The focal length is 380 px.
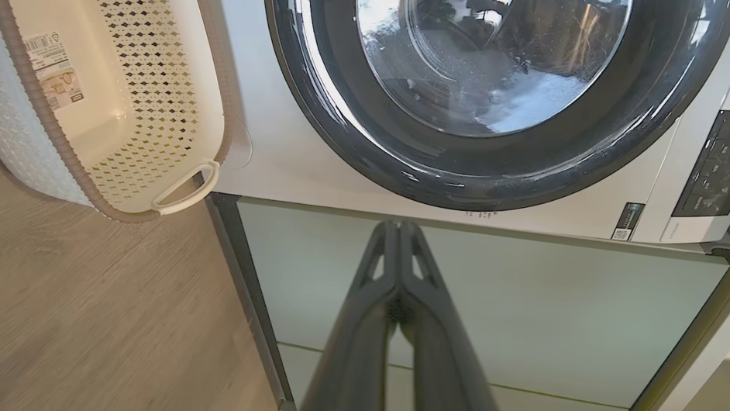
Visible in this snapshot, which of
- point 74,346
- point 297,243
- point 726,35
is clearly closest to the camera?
point 726,35

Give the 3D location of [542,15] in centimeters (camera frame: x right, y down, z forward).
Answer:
(20.4, -22.0, 40.7)

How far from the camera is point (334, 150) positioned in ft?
1.716

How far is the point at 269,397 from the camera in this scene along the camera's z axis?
112.6 cm

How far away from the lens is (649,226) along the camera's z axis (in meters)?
0.497

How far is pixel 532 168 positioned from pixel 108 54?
0.565 metres

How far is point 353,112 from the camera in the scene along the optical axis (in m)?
0.489

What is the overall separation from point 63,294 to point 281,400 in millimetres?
813

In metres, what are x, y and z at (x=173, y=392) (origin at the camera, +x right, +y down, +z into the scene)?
(-0.344, 0.337, 0.736)

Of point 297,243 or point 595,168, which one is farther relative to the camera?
point 297,243

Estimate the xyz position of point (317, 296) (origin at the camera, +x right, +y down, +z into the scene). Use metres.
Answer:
(-0.093, 0.183, 0.796)

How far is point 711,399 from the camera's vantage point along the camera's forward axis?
1219 millimetres

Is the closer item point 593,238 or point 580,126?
point 580,126

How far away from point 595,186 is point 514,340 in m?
0.357

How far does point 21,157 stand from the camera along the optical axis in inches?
14.81

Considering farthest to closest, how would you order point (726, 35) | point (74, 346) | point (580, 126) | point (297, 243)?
point (297, 243)
point (74, 346)
point (580, 126)
point (726, 35)

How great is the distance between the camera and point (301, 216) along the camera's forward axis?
2.218ft

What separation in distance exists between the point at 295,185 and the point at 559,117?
406 mm

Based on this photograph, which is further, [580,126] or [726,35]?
[580,126]

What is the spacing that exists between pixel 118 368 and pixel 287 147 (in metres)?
0.415

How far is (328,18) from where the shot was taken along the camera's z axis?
44.4cm

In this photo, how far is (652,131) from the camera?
39.1cm

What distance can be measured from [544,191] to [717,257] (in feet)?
0.962
